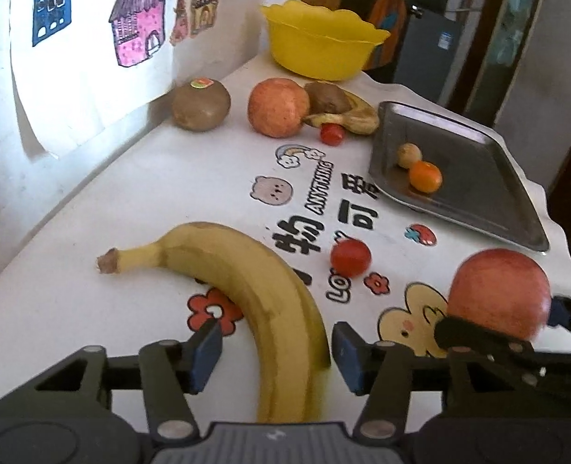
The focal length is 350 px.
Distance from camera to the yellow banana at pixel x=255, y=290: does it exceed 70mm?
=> Yes.
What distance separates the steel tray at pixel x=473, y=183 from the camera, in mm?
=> About 362mm.
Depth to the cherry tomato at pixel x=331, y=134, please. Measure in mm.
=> About 346mm.
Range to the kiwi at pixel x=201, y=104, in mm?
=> About 302mm.
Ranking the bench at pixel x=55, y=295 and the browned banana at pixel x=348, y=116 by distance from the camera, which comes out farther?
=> The browned banana.
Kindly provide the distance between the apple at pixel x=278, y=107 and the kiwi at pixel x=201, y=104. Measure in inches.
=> About 3in.
